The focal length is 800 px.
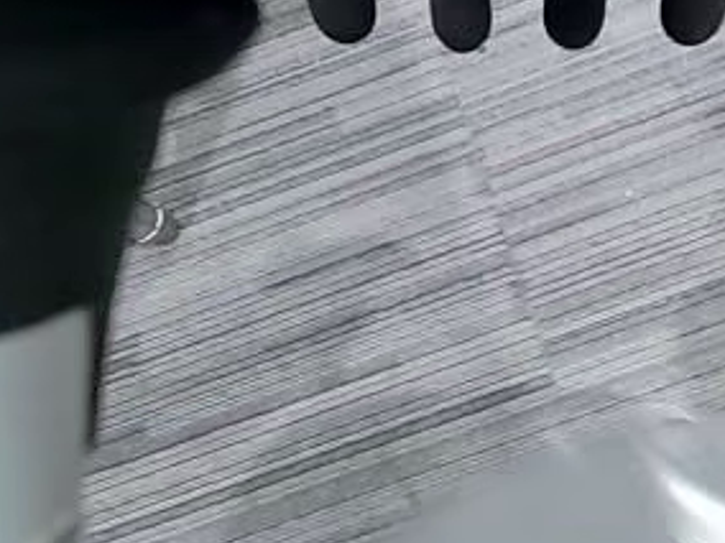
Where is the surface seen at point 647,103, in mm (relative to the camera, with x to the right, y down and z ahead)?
(211, -125, 568)

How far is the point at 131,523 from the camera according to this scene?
66.8 cm

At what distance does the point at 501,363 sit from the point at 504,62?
0.231 metres

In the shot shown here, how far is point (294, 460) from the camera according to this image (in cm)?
62.7

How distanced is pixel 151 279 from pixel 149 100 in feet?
2.069

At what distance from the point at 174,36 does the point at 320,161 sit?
586 mm

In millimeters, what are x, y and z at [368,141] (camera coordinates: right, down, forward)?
(5, -103, 636)

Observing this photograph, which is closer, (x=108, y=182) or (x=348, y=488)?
(x=108, y=182)

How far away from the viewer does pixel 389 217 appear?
623 mm

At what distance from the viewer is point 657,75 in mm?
567

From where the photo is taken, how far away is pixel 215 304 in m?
0.660

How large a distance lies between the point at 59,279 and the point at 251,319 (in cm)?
57.8

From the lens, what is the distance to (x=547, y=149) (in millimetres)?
588

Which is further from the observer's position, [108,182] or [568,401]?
[568,401]

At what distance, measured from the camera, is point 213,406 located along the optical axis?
65.2 cm

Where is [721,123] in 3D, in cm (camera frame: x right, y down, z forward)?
(26.2, -10.7, 55.0)

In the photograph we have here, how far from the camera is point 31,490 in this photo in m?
0.091

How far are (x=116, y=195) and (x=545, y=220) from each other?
1.740 feet

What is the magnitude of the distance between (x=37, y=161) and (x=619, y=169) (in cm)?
54.9

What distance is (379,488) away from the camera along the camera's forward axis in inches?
23.84
